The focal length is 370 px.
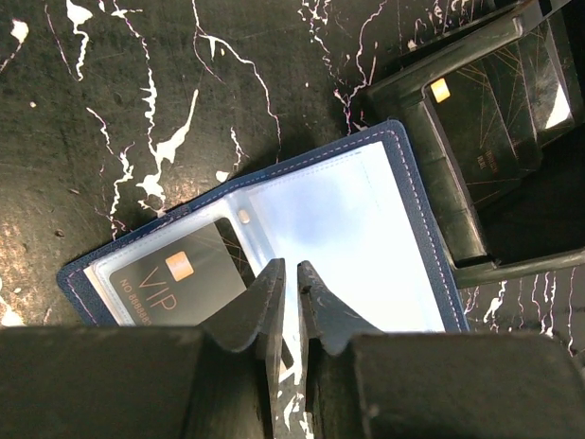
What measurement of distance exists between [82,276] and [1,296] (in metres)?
0.03

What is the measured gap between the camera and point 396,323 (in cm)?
17.3

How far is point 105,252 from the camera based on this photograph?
148mm

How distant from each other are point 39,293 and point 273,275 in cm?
9.6

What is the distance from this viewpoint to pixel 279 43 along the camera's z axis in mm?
177

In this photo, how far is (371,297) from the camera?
17.1 cm

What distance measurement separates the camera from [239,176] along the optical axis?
17.5 centimetres

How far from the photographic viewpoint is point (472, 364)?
32 mm

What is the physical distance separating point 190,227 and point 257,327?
0.285 ft

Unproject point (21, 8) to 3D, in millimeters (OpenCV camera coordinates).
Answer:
(-98, -76, 133)

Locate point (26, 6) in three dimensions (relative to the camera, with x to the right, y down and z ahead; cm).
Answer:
(-9.7, -7.8, 13.4)

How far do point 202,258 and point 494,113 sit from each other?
0.19 m

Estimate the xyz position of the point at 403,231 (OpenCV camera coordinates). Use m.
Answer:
(0.047, 0.005, 0.155)

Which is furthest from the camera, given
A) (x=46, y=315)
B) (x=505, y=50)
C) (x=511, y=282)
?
(x=511, y=282)

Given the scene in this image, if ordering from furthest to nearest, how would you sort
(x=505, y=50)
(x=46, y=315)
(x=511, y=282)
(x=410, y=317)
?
(x=511, y=282), (x=505, y=50), (x=410, y=317), (x=46, y=315)

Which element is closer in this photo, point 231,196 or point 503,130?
point 231,196

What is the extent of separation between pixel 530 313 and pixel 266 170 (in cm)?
25.8

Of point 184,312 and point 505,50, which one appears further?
point 505,50

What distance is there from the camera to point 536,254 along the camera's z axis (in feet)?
0.59

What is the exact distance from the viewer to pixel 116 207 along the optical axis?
0.502 feet

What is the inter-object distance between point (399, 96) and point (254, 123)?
6.8 cm

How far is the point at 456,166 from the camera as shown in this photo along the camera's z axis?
18.0cm

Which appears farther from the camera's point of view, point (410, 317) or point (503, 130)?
point (503, 130)
